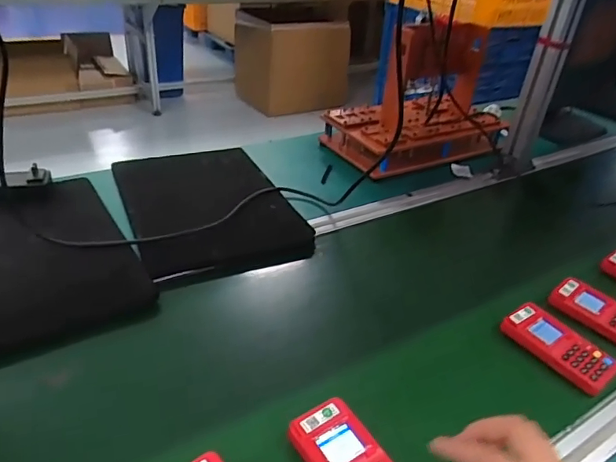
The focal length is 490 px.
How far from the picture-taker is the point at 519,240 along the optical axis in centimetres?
109.1

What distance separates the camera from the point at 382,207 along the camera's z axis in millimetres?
859

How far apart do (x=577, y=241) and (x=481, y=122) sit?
1.028 ft

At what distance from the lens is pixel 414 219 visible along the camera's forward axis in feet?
3.86

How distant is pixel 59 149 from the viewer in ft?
8.20

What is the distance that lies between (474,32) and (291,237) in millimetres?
599

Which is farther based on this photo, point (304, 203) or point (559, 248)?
point (559, 248)

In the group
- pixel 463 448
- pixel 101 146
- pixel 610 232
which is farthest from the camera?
pixel 101 146

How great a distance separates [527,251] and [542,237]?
4.9 cm

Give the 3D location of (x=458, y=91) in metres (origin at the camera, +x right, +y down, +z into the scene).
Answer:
(0.322, -0.299, 1.060)

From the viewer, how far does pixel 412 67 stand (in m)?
1.00

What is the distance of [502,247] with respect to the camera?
3.643 ft

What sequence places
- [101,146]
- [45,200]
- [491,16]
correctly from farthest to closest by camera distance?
[101,146]
[491,16]
[45,200]

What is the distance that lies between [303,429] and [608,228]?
777 mm

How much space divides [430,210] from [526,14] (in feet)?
5.11

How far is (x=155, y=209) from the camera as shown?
32.10 inches

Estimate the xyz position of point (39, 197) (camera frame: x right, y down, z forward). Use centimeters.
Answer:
(-38.7, -4.8, 71.4)

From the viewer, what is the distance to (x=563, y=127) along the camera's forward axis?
1.39 m

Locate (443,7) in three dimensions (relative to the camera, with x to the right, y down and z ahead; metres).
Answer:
(0.653, -1.077, 2.383)

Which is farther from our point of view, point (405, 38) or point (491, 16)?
point (491, 16)

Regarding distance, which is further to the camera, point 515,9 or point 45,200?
point 515,9

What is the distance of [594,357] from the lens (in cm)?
57.3

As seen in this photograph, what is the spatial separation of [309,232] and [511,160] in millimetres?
501
